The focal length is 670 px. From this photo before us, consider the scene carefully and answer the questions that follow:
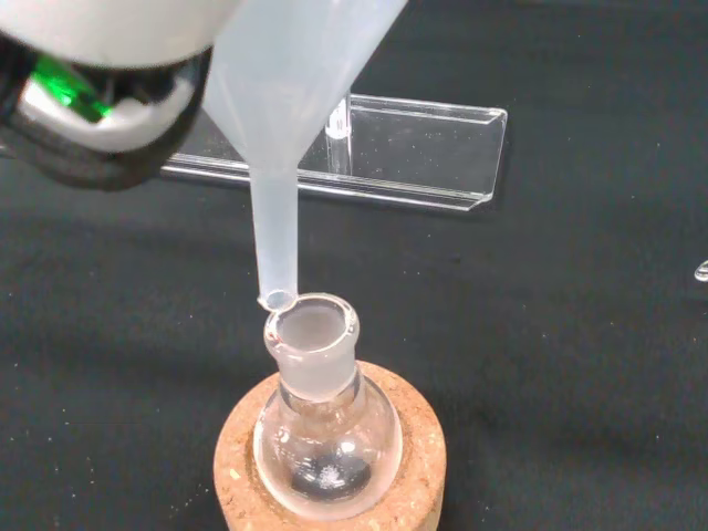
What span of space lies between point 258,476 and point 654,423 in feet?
0.519

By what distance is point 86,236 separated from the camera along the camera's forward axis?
364 mm

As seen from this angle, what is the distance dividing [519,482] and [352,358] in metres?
0.095

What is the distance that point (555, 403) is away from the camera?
28.0 cm

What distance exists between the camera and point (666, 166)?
398 mm

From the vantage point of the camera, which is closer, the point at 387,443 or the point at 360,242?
the point at 387,443

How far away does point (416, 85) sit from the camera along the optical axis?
1.559 feet

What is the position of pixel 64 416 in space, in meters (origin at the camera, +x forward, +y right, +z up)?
(0.280, -0.120, -0.062)

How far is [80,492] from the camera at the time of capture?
0.837 ft

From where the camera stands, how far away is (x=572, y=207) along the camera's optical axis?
1.222 feet

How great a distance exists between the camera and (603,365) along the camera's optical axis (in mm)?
293

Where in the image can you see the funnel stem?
(274, 238)

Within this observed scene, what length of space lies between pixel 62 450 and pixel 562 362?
0.686 feet

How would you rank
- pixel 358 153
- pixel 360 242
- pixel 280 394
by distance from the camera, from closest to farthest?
pixel 280 394, pixel 360 242, pixel 358 153

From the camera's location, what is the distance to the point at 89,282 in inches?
13.31

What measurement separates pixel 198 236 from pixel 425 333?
0.136 metres

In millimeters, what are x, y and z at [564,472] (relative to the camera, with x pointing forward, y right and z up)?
(257, 78, -78)

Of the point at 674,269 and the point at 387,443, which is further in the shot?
the point at 674,269
